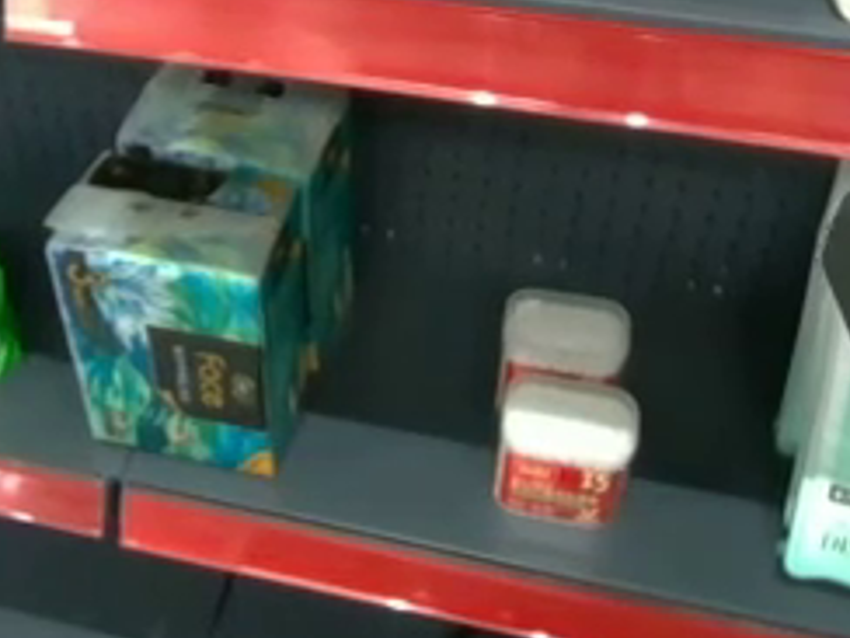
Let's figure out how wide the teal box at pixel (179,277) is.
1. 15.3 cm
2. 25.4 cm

1

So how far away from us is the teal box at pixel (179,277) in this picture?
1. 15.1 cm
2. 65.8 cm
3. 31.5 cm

2

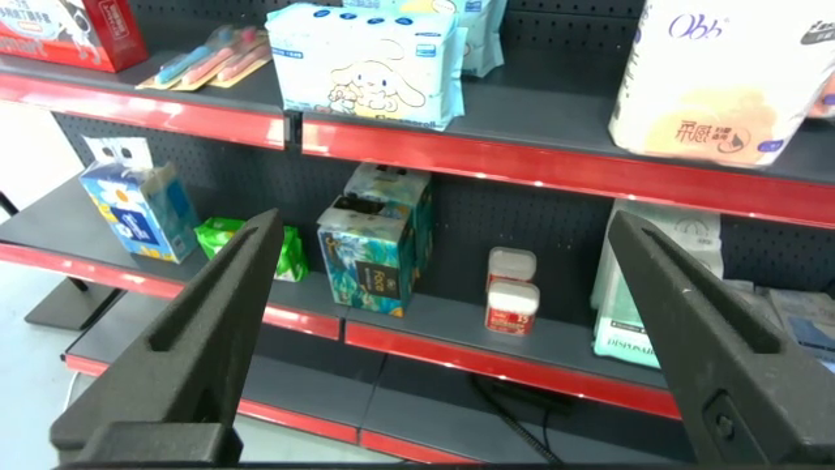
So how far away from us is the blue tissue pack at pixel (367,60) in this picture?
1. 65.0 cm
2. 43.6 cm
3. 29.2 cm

2

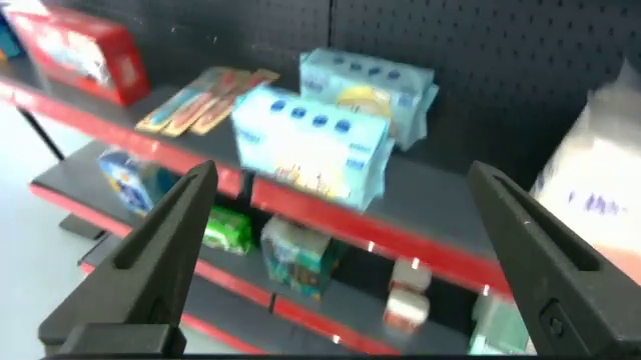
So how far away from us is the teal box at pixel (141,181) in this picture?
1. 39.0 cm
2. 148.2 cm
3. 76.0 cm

3

